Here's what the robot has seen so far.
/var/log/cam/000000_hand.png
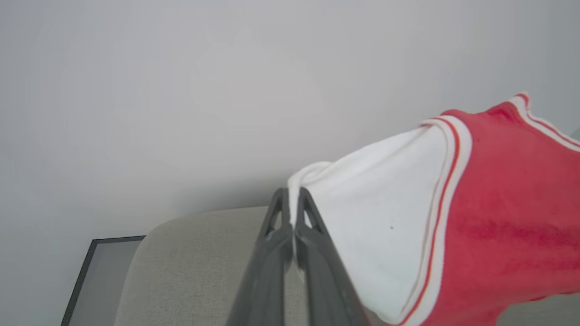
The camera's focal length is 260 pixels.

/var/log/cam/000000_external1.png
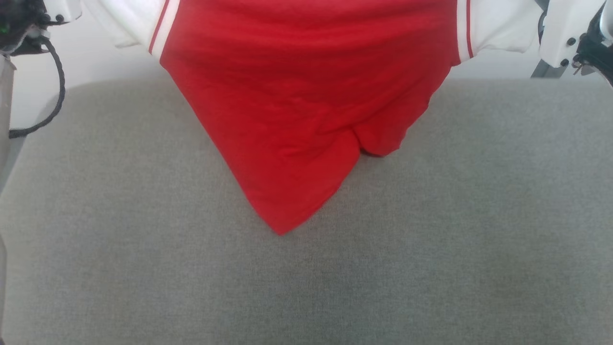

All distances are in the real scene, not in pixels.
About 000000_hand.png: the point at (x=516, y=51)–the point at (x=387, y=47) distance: 8.6 inches.
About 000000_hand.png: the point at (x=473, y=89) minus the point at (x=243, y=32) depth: 3.8 inches.
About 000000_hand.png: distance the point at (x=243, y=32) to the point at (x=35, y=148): 18.3 inches.
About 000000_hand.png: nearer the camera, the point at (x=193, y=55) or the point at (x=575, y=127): The point at (x=193, y=55).
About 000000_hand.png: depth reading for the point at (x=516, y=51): 15.1 inches.
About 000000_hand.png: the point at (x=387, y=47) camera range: 14.5 inches.
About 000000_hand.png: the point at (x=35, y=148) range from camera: 18.6 inches.
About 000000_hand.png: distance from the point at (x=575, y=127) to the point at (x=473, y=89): 13.0 inches.
